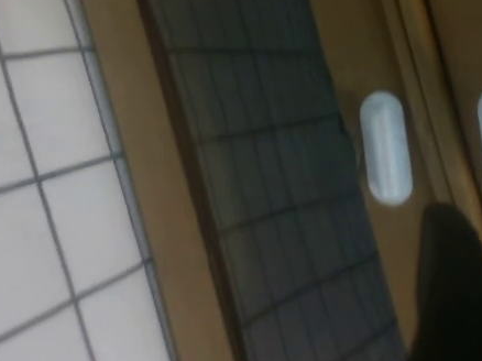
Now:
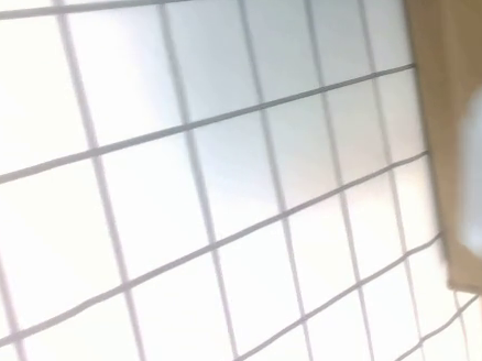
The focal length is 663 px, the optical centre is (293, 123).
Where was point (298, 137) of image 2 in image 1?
out of view
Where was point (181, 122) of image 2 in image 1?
out of view
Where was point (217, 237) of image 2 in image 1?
out of view
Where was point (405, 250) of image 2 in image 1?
out of view
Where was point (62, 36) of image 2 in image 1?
out of view
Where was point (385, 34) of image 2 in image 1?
[103, 230]
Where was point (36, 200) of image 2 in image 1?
out of view
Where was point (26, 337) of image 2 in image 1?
out of view
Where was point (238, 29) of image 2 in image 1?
out of view
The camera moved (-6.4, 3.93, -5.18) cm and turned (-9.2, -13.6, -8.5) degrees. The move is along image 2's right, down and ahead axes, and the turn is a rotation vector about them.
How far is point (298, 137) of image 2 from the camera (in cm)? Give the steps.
Same point in image 1: out of view, so can't triangulate
Estimated depth ≈ 30.0 cm
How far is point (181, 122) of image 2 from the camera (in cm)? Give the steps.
Same point in image 1: out of view, so can't triangulate
Estimated depth ≈ 25.6 cm
